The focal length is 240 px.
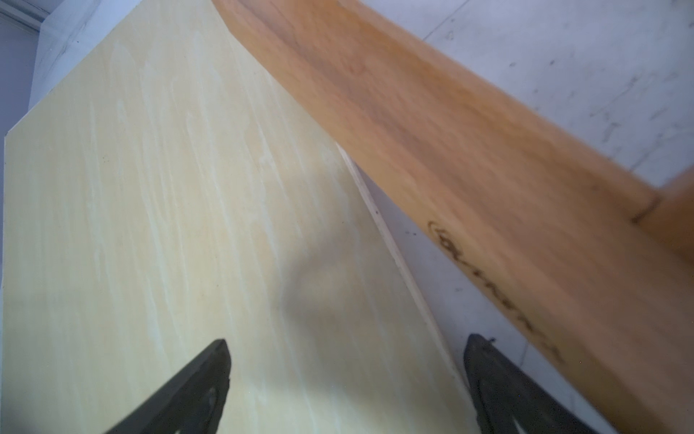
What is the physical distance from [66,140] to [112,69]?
83 millimetres

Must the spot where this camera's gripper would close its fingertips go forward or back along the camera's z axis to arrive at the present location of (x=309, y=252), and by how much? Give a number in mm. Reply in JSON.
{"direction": "forward", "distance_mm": 29}

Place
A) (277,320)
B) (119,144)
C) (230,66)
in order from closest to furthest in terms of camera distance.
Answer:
(277,320) < (230,66) < (119,144)

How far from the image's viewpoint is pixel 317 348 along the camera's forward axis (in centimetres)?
11.9

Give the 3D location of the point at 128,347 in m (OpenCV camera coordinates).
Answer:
(-0.145, 0.085, 0.164)

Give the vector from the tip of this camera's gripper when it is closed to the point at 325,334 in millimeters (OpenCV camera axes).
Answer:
(-9, 4, 23)

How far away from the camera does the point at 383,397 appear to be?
0.104 meters

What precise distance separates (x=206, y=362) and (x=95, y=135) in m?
0.236

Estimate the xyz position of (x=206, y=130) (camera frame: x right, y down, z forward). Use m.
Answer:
(-0.087, -0.049, 0.156)

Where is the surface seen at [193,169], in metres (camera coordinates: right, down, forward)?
(-0.097, -0.026, 0.158)

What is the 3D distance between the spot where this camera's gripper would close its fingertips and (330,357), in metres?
0.026

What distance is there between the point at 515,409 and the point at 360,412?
6.4cm

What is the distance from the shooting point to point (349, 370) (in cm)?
11.2

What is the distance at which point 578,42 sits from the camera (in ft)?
0.310

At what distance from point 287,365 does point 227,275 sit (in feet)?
0.184

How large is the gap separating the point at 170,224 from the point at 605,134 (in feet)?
0.740

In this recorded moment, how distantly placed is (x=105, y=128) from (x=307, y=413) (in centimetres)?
25.4

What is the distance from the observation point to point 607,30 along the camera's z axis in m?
0.091

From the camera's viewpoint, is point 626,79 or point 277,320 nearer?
point 626,79

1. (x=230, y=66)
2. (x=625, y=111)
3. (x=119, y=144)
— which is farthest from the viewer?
(x=119, y=144)

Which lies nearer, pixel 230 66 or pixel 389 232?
pixel 389 232

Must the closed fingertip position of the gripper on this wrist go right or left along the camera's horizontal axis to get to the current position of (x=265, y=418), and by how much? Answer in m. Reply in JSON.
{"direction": "left", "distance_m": 0.041}

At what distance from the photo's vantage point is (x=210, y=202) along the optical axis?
0.487ft

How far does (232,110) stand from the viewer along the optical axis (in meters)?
0.148

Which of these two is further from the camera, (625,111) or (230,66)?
(230,66)

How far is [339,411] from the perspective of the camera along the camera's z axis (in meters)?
0.111

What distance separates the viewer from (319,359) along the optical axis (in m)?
0.118
